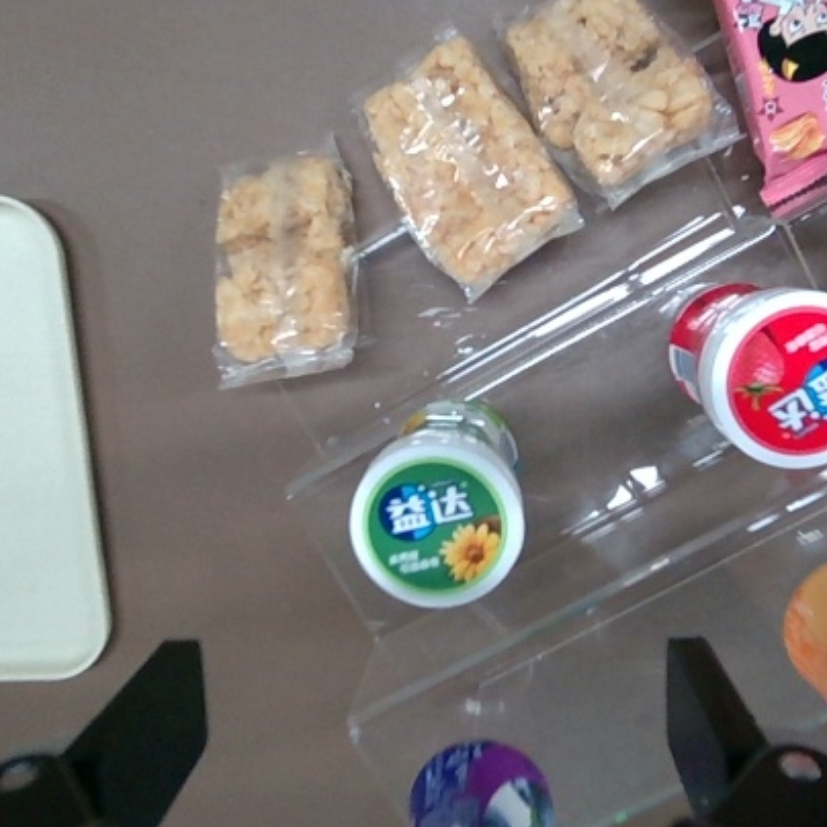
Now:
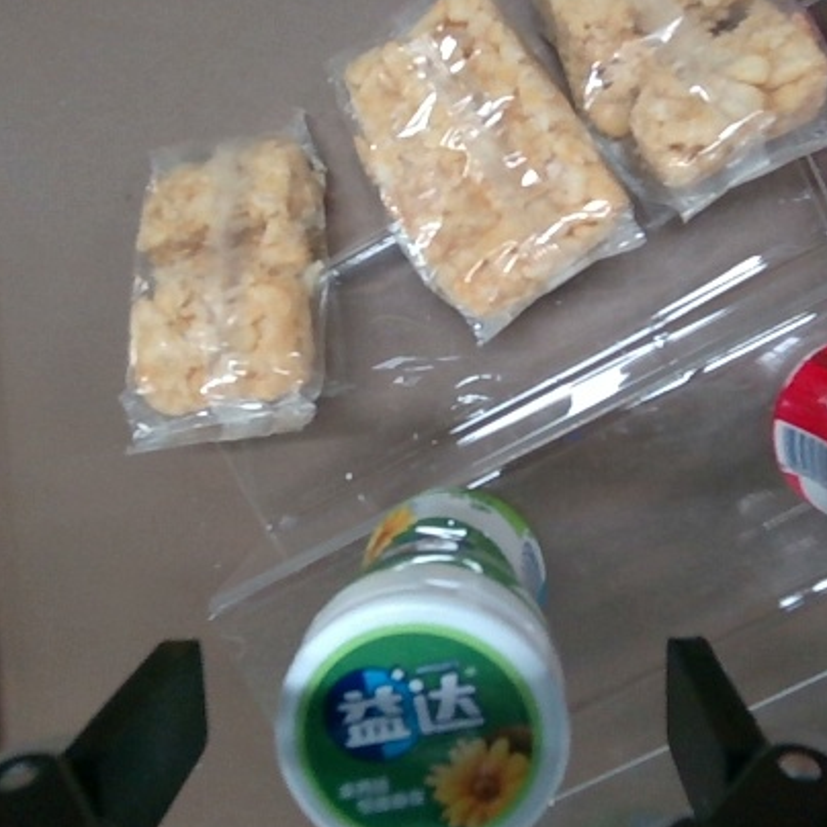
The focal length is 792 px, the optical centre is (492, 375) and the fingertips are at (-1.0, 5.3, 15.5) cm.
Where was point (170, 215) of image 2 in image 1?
[240, 216]
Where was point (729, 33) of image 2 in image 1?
[643, 71]
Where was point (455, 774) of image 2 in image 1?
[457, 547]
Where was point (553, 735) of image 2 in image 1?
[513, 521]
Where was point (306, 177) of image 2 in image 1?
[337, 184]
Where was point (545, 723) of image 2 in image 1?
[508, 514]
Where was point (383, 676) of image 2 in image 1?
[413, 489]
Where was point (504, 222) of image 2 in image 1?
[484, 214]
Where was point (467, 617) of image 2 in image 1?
[462, 454]
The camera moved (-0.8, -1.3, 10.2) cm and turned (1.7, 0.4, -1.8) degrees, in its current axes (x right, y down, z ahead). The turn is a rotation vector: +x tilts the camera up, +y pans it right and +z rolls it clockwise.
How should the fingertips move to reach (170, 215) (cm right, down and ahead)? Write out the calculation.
Match in image 1: (240, 216)
Lens distortion: small
Without the rotation = (240, 216) rotated by (-1.7, -0.4, 1.8) degrees = (240, 232)
Parallax in x = 240 - 170 = 70 px
Pixels from centre = 240 - 492 = -252 px
Depth = (focal length * move right - pixels from centre * move ahead) / parallax = (792 * (-0.8) - (-252) * 10.2) / 70 = (-633.6 - (-2570.4)) / 70 = 1936.8 / 70 = 27.7 cm
Right of the camera = (x - centre x) * depth / focal length = (170 - 492) * 27.7 / 792 = -11.3 cm
Down from the camera = (y - centre y) * depth / focal length = (215 - 375) * 27.7 / 792 = -5.6 cm
From the fingertips = (right, down, depth) - fingertips = (-11.3, -5.6, 27.7) - (-1.0, 5.3, 15.5) = (-10.3, -10.9, 12.2) cm
Would the fingertips close on that exact spot? no
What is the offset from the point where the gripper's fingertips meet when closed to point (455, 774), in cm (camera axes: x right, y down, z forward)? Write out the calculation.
Match in image 1: (457, 547)
Lens distortion: small
Without the rotation = (457, 547) rotated by (-1.7, -0.4, 1.8) degrees = (445, 571)
Parallax in y = 571 - 774 = -203 px
Pixels from centre = 571 - 375 = 196 px
Depth = (focal length * move down - pixels from centre * move ahead) / parallax = (792 * (-1.3) - 196 * 10.2) / (-203) = (-1029.6 - 1999.2) / (-203) = -3028.8 / (-203) = 14.9 cm
Right of the camera = (x - centre x) * depth / focal length = (455 - 492) * 14.9 / 792 = -0.7 cm
Down from the camera = (y - centre y) * depth / focal length = (774 - 375) * 14.9 / 792 = 7.5 cm
From the fingertips = (right, down, depth) - fingertips = (-0.7, 7.5, 14.9) - (-1.0, 5.3, 15.5) = (0.3, 2.2, -0.6) cm
Would the fingertips close on that exact spot? no
